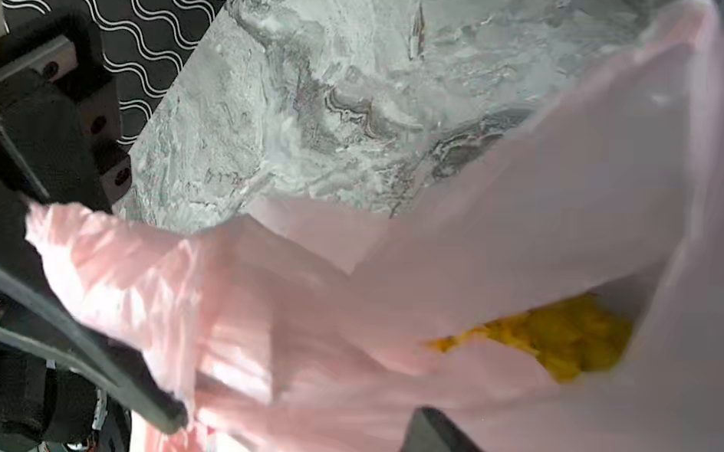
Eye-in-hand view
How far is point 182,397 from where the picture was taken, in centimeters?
10.9 centimeters
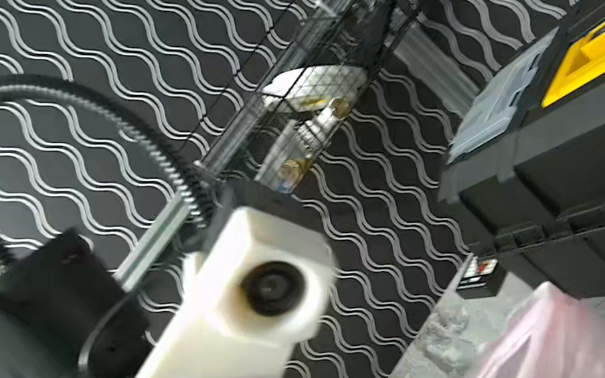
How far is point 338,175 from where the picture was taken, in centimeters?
72.1 centimeters
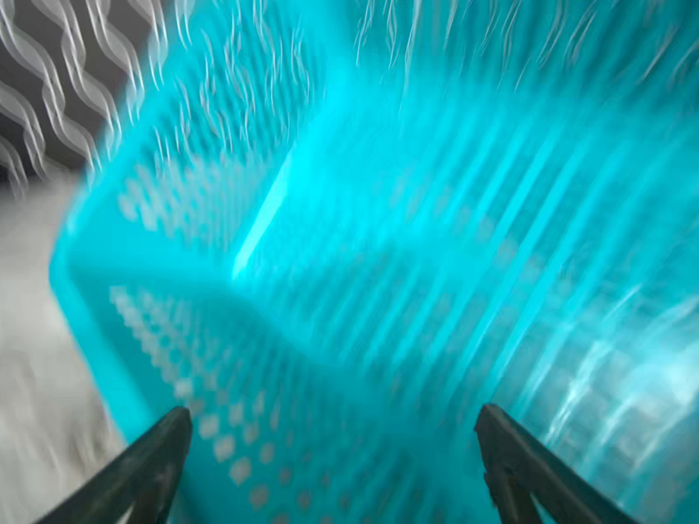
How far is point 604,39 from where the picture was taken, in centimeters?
15.4 centimeters
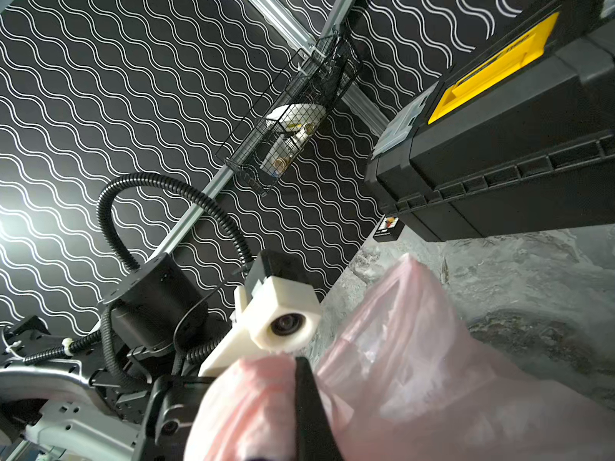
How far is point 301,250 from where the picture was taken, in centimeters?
72.2 centimeters
